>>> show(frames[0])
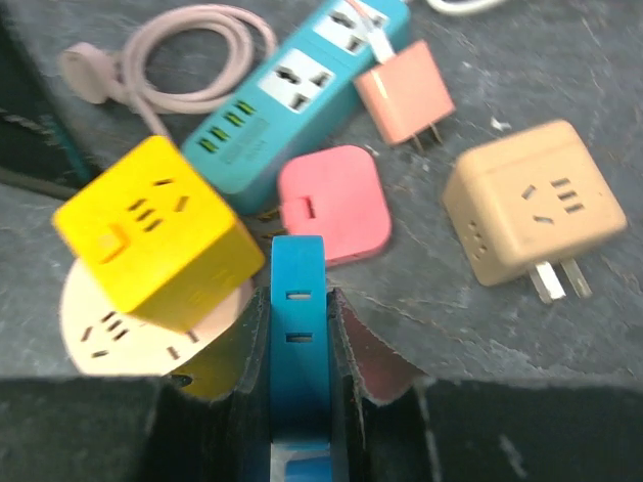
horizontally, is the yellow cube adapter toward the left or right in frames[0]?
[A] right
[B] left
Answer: [B]
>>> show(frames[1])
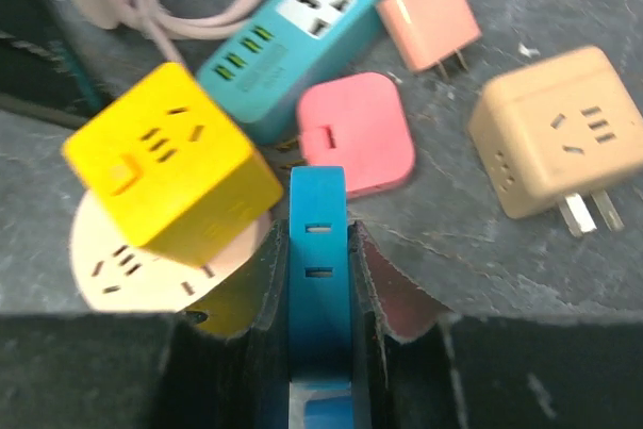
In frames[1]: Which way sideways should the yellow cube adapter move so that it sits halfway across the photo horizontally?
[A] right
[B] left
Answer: [A]
